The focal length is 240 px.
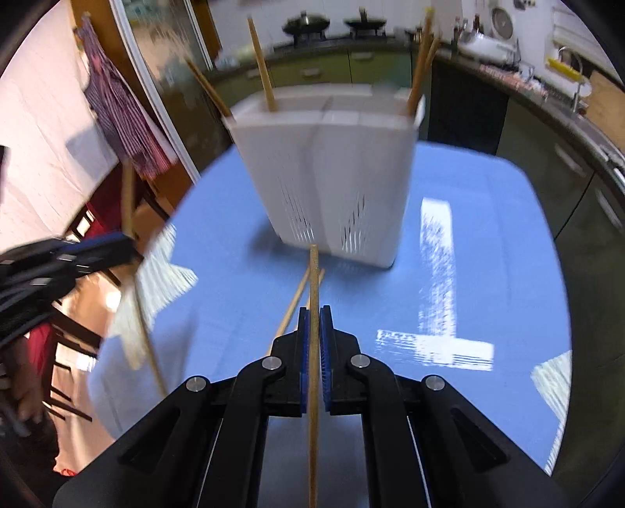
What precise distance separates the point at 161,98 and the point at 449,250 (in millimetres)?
1200

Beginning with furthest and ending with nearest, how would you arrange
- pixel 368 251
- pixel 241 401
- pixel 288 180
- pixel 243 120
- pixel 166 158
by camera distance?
1. pixel 166 158
2. pixel 368 251
3. pixel 288 180
4. pixel 243 120
5. pixel 241 401

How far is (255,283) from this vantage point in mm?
253

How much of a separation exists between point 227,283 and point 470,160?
412mm

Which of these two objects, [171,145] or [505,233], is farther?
[171,145]

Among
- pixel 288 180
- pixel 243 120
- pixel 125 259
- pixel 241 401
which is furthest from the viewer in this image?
pixel 288 180

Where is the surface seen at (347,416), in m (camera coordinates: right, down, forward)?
(0.030, 0.128, 0.163)

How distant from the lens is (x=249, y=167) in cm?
18.5

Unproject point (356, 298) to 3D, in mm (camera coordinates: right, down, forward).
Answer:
(43, 38, 222)

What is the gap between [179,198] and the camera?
3.912 ft

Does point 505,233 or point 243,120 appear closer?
point 243,120

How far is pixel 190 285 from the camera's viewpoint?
10.52 inches

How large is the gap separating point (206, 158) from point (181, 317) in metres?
1.211

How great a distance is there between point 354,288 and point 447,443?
0.626ft

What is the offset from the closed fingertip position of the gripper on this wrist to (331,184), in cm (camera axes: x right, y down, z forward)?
(1.4, -8.9, 3.9)

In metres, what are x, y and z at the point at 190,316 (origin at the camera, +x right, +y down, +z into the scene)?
(-0.135, 0.066, 0.242)

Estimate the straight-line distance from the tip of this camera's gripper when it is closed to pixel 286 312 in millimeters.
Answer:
100

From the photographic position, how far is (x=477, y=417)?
4.5cm

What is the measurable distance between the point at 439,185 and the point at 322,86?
51.53 inches

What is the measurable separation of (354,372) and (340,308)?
0.146 meters

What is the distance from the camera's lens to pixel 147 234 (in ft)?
5.001

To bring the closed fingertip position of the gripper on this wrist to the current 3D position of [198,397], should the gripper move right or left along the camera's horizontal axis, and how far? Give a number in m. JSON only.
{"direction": "left", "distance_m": 0.035}

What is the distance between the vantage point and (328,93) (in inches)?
6.25

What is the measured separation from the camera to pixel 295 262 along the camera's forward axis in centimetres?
25.8

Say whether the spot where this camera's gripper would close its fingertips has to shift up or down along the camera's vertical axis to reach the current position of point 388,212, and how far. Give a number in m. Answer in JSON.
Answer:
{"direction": "up", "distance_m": 0.070}

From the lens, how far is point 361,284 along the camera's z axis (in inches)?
9.04

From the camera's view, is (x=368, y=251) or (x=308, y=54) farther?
(x=308, y=54)
